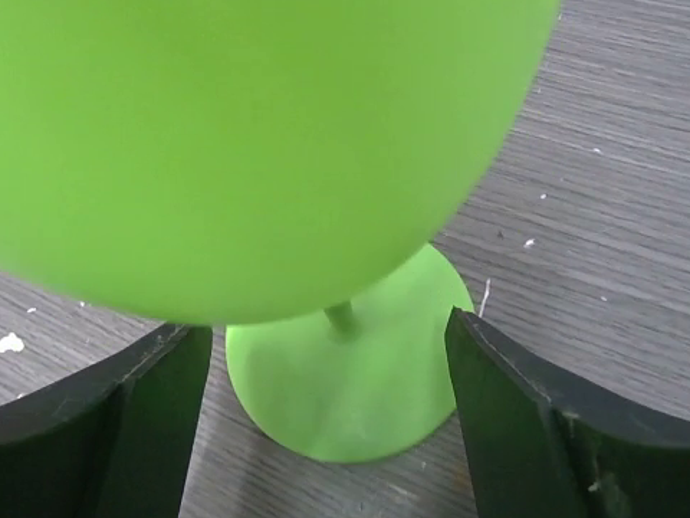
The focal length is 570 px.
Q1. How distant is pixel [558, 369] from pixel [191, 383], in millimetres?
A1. Roughly 81 mm in a straight line.

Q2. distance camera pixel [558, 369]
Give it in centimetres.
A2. Looks like 10 cm.

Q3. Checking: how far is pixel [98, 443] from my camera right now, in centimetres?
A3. Close to 8 cm.

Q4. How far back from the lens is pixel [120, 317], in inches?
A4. It's roughly 7 in from the lens.

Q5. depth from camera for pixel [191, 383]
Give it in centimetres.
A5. Roughly 13 cm from the viewpoint.

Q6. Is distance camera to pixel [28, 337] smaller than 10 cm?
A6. No

